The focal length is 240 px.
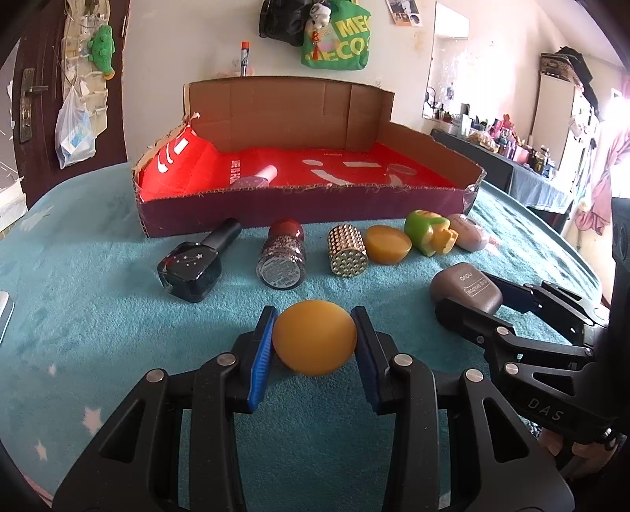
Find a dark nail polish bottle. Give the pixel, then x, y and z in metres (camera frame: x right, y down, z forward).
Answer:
(197, 270), at (-0.067, 0.011, 0.130)

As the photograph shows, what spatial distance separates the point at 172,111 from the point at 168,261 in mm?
1271

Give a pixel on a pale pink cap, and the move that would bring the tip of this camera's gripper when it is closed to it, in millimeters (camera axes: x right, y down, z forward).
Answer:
(269, 173), offset (-47, -121, 126)

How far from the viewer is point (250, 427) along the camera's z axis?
80 millimetres

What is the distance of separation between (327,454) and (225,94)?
0.44m

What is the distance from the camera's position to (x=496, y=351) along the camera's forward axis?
0.09 m

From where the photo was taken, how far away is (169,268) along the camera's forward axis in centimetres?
12.7

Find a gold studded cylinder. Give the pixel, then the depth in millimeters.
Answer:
(347, 252), 154 millimeters

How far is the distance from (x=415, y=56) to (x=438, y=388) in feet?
5.18

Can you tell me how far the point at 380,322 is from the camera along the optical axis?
134 millimetres

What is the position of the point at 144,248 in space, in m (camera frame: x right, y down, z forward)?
(-0.139, -0.002, 0.165)

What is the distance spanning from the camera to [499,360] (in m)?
0.08

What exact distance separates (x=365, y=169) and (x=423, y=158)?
0.309 feet

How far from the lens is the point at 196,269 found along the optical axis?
5.10 inches

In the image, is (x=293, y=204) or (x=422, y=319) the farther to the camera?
(x=293, y=204)

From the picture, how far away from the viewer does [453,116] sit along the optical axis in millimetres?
1171

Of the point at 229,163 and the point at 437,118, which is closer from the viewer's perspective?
the point at 229,163

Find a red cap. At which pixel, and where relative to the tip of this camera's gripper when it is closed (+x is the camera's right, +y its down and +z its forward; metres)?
[286, 229], offset (-0.018, -0.050, 0.035)

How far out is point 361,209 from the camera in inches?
8.45

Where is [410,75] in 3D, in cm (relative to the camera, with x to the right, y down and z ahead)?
(56.4, -101.6, 104.4)

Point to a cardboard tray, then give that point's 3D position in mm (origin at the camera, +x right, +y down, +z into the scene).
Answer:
[299,207], at (-11, -36, 194)

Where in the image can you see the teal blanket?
[99,315]
